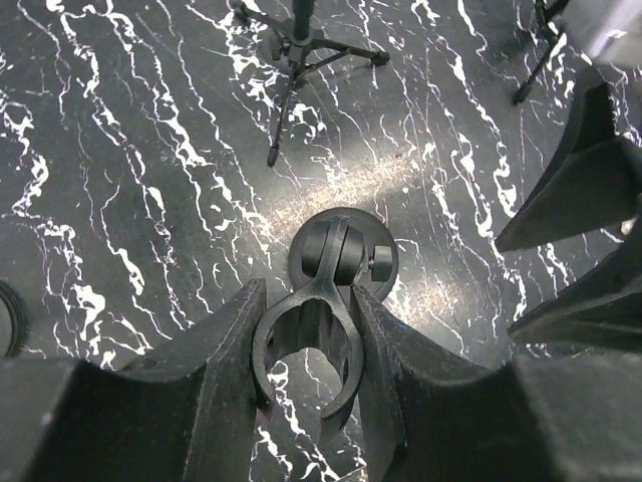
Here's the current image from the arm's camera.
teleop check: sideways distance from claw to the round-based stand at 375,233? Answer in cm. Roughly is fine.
right: 7 cm
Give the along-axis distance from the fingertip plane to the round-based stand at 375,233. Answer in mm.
201 mm
